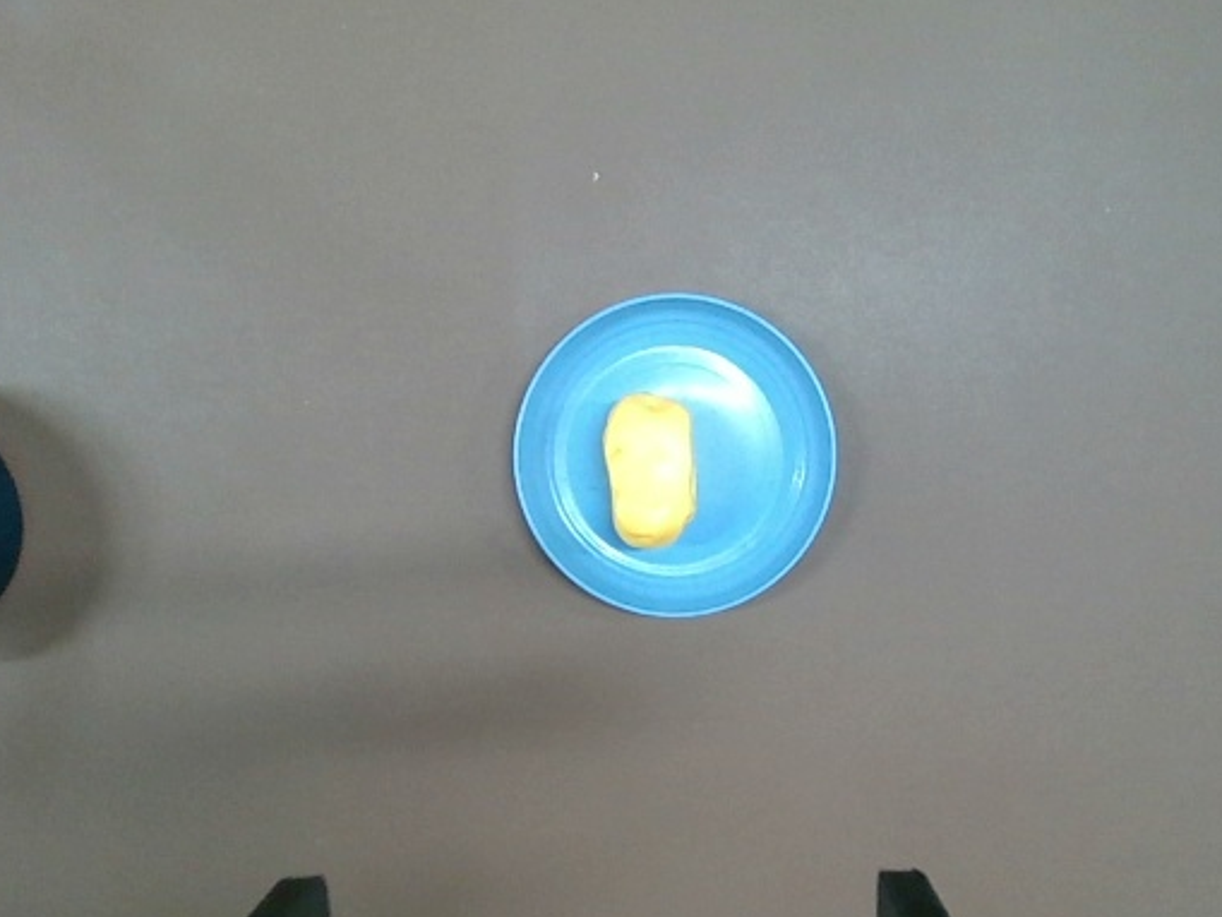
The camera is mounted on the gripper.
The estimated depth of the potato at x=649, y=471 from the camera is 21.3 inches.
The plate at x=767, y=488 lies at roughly 23.1 inches from the camera.
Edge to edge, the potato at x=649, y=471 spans 2.1 inches.
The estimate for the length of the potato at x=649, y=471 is 3.6 inches.
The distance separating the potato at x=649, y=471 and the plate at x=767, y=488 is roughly 3.4 inches.
